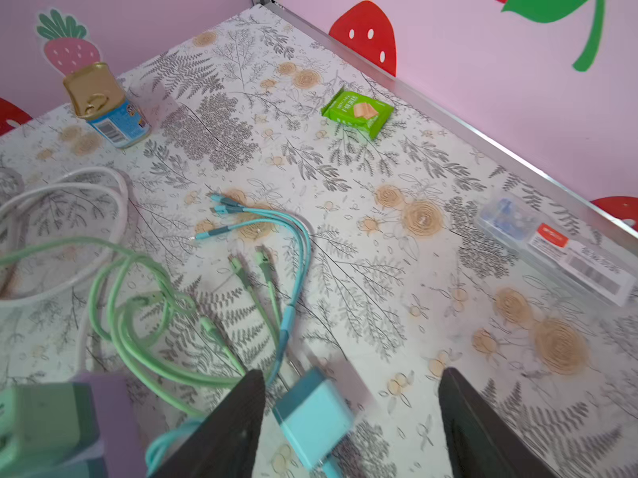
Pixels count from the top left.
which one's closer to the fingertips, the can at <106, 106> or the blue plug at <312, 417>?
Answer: blue plug
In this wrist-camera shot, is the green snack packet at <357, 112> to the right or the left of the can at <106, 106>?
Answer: right
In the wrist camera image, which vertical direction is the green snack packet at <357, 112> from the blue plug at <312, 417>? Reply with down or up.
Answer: up
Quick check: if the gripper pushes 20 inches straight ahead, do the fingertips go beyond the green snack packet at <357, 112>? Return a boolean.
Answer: true
